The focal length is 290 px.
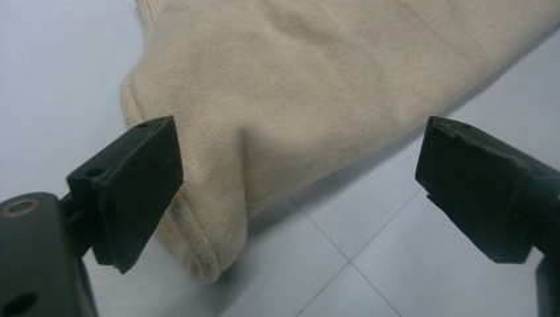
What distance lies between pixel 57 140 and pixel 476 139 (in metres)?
0.198

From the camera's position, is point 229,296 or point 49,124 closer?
point 229,296

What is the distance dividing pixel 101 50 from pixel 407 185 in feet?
0.733

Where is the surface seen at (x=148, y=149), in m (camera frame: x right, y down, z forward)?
(-0.036, -0.002, 0.077)

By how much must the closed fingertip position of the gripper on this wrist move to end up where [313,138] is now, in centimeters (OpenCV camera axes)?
(1.1, -0.5, 2.8)

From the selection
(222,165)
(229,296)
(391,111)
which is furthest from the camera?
(391,111)

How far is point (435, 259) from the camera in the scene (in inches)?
5.36

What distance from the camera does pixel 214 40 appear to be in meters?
0.146

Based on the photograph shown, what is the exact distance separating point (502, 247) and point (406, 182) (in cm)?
8.9

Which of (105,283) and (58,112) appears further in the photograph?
(58,112)

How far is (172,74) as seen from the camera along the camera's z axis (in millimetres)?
123

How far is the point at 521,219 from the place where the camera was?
65 mm

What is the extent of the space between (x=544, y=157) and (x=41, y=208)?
0.777ft

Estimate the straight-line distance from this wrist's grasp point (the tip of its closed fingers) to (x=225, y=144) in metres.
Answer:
0.025

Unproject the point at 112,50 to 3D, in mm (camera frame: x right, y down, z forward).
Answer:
(-120, -78, 205)

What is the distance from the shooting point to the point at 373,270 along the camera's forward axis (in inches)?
5.21

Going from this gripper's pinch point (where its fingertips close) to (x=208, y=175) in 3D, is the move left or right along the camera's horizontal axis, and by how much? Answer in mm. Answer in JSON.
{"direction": "left", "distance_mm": 29}

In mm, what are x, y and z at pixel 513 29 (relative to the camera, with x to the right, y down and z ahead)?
(181, -101, 222)

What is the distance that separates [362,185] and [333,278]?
51 millimetres

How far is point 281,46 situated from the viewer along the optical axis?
15.4 cm

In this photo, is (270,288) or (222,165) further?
(270,288)

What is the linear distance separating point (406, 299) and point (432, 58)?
0.496ft

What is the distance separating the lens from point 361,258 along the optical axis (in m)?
0.135

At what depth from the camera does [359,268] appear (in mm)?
133

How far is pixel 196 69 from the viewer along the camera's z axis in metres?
0.134

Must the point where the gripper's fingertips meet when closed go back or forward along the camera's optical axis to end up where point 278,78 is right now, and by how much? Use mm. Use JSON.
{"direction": "forward", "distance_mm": 34}

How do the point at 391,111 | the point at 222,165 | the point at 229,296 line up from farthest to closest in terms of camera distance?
1. the point at 391,111
2. the point at 229,296
3. the point at 222,165
